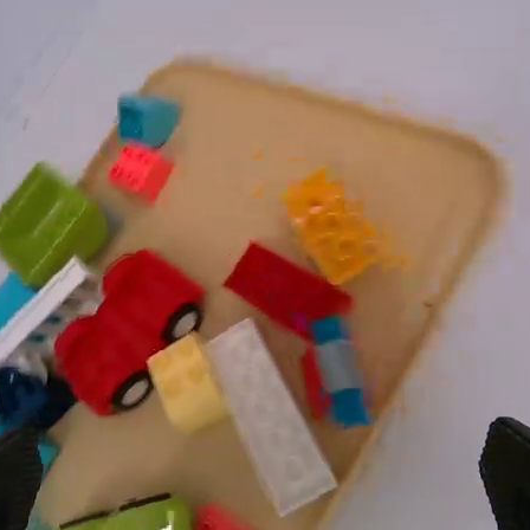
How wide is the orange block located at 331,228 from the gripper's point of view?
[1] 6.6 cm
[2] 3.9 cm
2

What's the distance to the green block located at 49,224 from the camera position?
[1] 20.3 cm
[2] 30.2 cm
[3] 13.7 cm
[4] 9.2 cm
2

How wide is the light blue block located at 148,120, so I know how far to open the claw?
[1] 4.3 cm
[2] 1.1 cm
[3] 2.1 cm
1

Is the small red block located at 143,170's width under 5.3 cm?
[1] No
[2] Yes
2

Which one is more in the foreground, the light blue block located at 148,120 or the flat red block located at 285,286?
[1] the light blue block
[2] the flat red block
2

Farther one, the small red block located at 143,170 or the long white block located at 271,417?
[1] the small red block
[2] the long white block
1

